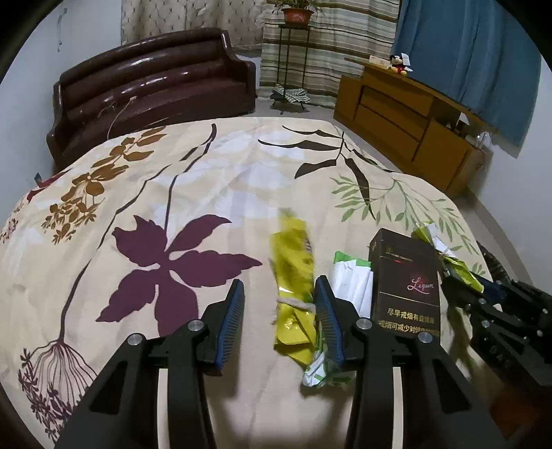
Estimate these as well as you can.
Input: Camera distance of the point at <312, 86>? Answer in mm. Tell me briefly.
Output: The point at <312, 86> sits about 1865 millimeters away.
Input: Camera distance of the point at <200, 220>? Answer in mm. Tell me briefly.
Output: The point at <200, 220> sits about 164 millimeters away.
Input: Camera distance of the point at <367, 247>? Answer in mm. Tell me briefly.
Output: The point at <367, 247> sits about 162 millimeters away.
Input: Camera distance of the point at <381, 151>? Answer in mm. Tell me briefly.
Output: The point at <381, 151> sits about 1475 millimeters away.
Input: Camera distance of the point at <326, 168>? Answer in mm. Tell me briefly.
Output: The point at <326, 168> sits about 226 millimeters away.
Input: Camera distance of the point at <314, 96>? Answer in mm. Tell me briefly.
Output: The point at <314, 96> sits about 1955 millimeters away.
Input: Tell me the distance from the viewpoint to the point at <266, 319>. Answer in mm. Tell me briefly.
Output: Estimated at 121 millimeters.
